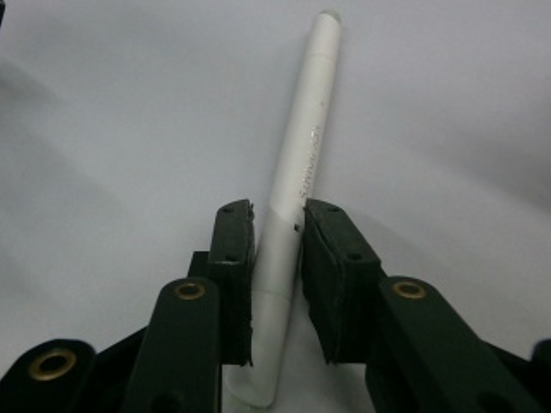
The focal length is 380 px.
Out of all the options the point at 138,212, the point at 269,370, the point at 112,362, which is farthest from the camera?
the point at 138,212

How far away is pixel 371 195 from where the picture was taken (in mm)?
124

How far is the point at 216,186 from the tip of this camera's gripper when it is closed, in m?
0.028

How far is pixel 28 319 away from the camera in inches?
4.17

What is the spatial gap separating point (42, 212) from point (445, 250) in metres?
0.132

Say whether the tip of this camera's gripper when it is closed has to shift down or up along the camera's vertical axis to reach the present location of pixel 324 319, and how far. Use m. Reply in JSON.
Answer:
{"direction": "down", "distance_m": 0.017}

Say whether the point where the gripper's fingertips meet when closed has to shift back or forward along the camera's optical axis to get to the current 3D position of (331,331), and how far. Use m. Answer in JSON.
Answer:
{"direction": "back", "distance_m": 0.038}

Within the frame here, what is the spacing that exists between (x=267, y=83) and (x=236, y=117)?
2.1 cm

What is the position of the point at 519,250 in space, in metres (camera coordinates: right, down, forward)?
(0.070, 0.013, 0.113)

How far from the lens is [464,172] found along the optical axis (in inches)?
4.99

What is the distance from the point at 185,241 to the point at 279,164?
0.040m

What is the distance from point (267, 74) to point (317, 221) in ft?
0.290

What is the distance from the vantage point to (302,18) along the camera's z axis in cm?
16.8

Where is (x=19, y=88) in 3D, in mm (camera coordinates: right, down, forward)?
(-112, -52, 154)

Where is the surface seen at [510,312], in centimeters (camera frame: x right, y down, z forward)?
(6.3, 2.8, 10.5)

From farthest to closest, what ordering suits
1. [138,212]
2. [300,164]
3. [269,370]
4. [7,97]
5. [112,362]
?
[7,97] → [138,212] → [300,164] → [269,370] → [112,362]

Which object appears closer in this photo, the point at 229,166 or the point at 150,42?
the point at 229,166

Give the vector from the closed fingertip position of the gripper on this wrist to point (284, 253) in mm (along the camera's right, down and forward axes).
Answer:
(2, 5, -24)

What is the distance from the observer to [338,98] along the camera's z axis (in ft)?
0.472

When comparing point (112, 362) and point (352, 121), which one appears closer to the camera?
point (112, 362)

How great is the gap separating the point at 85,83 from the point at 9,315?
0.098m

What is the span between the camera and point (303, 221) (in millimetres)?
94

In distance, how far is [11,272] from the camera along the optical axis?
11.3 cm

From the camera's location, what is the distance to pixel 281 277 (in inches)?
3.39

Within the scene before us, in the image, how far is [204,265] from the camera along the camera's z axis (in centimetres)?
8.1

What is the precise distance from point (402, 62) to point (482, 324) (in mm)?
101

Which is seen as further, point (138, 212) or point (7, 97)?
point (7, 97)
